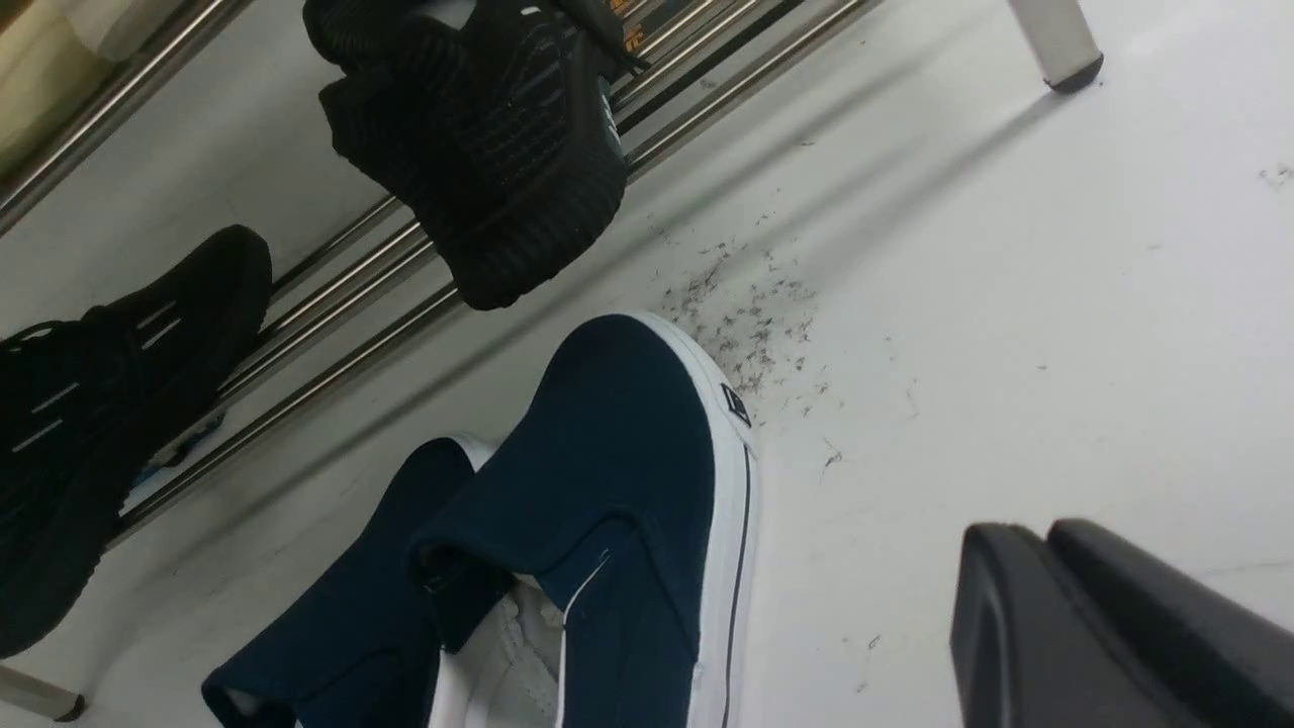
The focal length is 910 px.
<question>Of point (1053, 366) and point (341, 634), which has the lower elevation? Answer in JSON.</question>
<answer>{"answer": "point (1053, 366)"}</answer>
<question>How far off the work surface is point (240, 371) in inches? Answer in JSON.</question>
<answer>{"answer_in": 2.9}</answer>
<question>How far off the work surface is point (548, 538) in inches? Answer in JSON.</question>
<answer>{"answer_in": 2.7}</answer>
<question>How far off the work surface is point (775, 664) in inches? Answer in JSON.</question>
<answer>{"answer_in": 0.0}</answer>
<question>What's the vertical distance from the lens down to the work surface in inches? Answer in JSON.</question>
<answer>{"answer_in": 9.3}</answer>
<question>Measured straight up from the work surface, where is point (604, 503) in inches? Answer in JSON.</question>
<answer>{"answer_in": 2.2}</answer>
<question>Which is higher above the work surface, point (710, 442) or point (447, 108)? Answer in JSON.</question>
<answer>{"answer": "point (447, 108)"}</answer>
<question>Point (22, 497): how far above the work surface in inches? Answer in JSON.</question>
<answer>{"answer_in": 4.9}</answer>
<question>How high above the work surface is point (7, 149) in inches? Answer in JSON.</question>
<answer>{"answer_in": 9.4}</answer>
